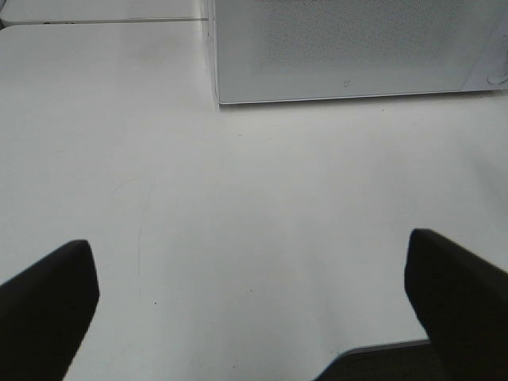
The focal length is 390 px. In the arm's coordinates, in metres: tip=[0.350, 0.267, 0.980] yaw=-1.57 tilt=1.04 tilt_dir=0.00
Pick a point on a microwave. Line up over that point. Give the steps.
Microwave: at (278, 51)
Spot straight below the gripper: below the image
Gap right in the image ≈ 0.036 m
Gap up in the image ≈ 0.374 m
Image right, in the arm's axes = (cos(yaw), sin(yaw)) = (cos(-1.57), sin(-1.57)) = (0.001, -1.000)
Image up, in the arm's axes = (-sin(yaw), cos(yaw)) = (1.000, 0.001)
Move = gap right × image right + gap up × image up = 0.036 × (0.001, -1.000) + 0.374 × (1.000, 0.001) = (0.374, -0.036) m
Goal = tip + move = (0.350, 0.267) + (0.374, -0.036) = (0.724, 0.231) m
Distance to move = √(0.374² + (-0.036)²) = 0.376 m
Already lined up (within 0.02 m)? 0.376 ≥ 0.02, so no
